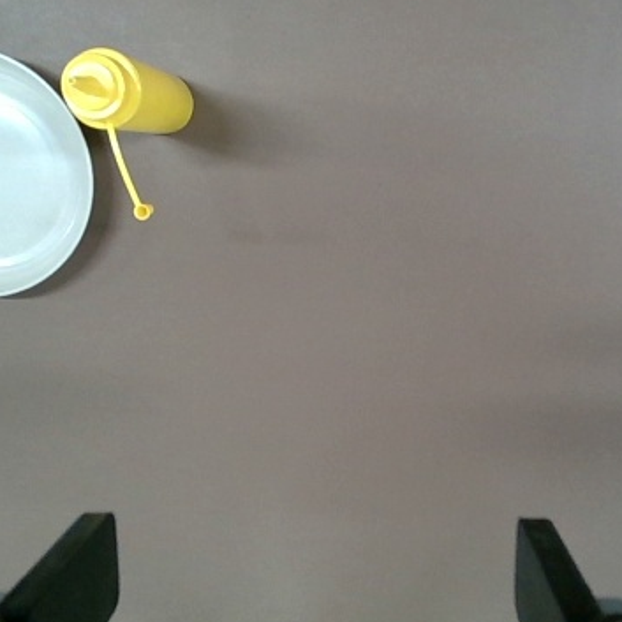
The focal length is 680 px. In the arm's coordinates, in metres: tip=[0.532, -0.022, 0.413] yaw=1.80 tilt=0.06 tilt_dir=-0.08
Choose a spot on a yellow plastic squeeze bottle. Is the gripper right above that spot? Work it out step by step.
Yellow plastic squeeze bottle: pixel (113, 92)
Going straight down, the gripper lands at: (358, 272)
Offset right in the image ≈ -0.140 m
Offset up in the image ≈ 0.133 m
Image right, in the arm's axes = (cos(yaw), sin(yaw)) = (cos(1.80), sin(1.80)) = (-0.227, 0.974)
Image up, in the arm's axes = (-sin(yaw), cos(yaw)) = (-0.974, -0.227)
Move = offset right · image right + offset up · image up = -0.140 · (-0.227, 0.974) + 0.133 · (-0.974, -0.227) = (-0.098, -0.167) m
New position = tip + move = (0.532, -0.022) + (-0.098, -0.167) = (0.434, -0.189) m
Length of the move = √((-0.098)² + (-0.167)²) = 0.194 m
Lined up (within 0.02 m)? 0.194 ≥ 0.02, so no
